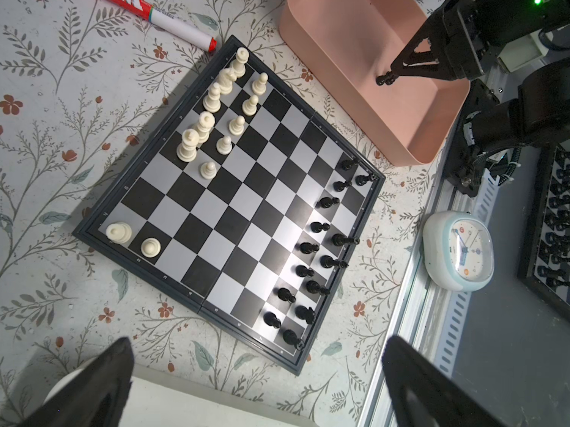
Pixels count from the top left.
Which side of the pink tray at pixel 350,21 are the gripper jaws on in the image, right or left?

left

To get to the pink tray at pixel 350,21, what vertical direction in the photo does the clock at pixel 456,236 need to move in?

up

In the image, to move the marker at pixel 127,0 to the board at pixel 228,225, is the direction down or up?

down

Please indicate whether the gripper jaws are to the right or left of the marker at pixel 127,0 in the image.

right

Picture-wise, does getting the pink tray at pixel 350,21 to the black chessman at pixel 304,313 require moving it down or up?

down

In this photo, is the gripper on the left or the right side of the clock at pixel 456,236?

left

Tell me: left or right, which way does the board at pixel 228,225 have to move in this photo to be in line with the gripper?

right

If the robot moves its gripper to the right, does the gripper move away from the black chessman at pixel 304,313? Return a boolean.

false

